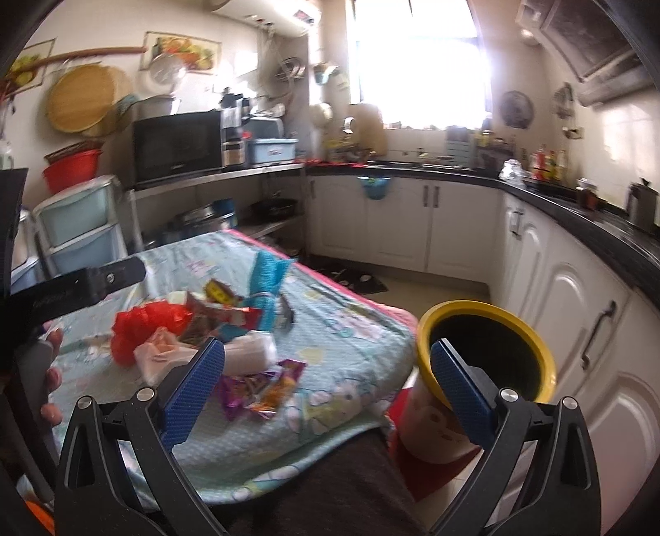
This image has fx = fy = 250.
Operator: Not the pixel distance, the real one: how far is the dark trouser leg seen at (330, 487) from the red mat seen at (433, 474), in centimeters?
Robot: Around 35.4 centimetres
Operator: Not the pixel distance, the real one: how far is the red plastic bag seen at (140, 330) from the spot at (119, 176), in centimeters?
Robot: Around 96.6 centimetres
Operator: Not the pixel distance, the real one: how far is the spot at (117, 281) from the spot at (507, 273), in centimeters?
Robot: Around 124.4 centimetres
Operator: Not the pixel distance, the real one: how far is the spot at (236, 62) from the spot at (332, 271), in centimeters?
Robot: Around 171.6 centimetres
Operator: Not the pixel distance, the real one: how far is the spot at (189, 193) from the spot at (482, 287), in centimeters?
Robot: Around 187.4 centimetres
